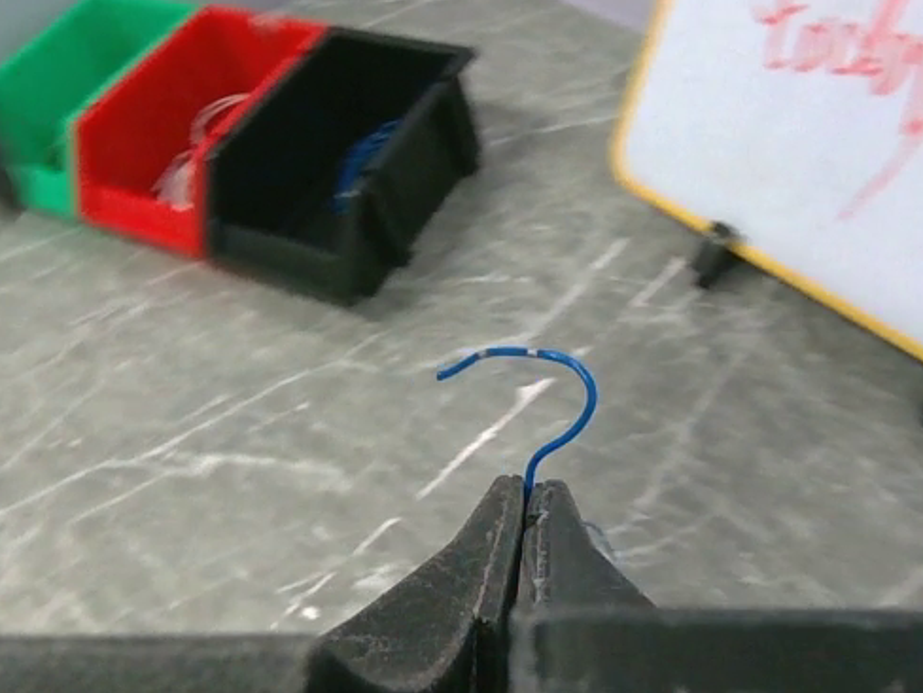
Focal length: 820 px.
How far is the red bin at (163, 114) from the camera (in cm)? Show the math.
Actual size ≈ 18.6 cm
Opposite edges: (118, 232), (238, 8)
Size in pixels = √((238 − 118)² + (232 − 8)²) = 254 px
Depth = focal length × actual size ÷ size in pixels = 820 × 18.6 ÷ 254 = 60.0 cm
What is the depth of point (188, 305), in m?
0.544
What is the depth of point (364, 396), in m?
0.479
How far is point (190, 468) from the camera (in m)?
0.468
